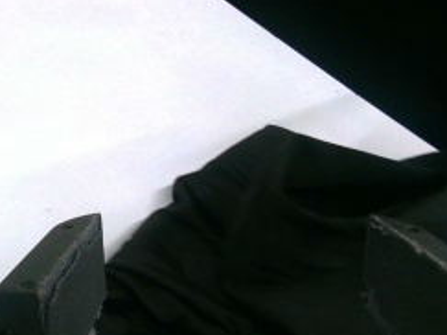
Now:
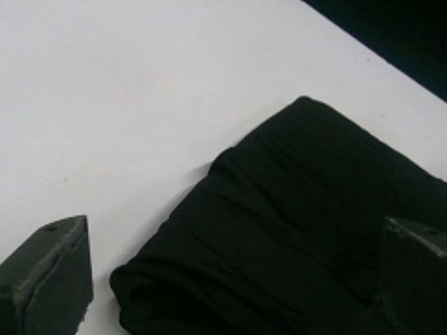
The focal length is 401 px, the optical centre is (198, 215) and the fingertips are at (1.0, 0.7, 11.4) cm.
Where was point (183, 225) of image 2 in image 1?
[146, 243]
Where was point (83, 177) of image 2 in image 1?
[63, 207]
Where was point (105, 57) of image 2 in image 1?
[85, 94]
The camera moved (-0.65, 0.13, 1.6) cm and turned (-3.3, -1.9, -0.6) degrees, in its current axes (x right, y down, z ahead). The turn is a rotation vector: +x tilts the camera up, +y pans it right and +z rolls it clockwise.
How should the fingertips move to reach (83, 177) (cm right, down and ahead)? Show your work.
Match in image 1: (63, 207)
Lens distortion: small
With the camera's turn undone = (63, 207) rotated by (3.3, 1.9, 0.6) degrees = (77, 183)
Disparity in x = 77 - 83 = -6 px, too small to triangulate
Depth: about 17.1 cm
Right of the camera = (x - centre x) * depth / focal length = (83 - 198) * 17.1 / 401 = -4.9 cm
Down from the camera = (y - centre y) * depth / focal length = (177 - 215) * 17.1 / 401 = -1.6 cm
Offset = (right, down, depth) - fingertips = (-4.9, -1.6, 17.1) - (1.0, 0.7, 11.4) = (-5.9, -2.3, 5.7) cm
Would the fingertips close on that exact spot? no
